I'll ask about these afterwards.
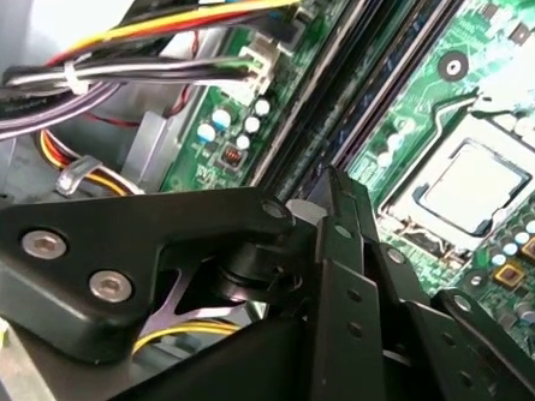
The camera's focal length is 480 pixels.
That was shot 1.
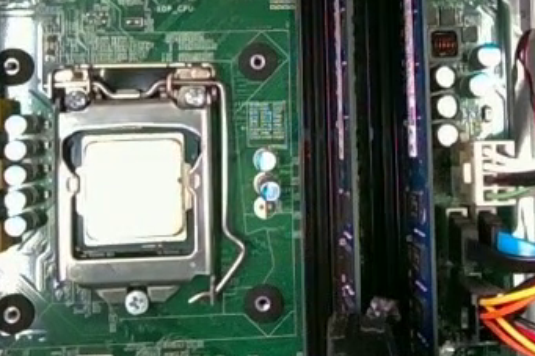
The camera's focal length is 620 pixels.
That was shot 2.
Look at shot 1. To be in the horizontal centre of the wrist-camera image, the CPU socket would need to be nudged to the left.
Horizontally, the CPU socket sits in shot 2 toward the left.
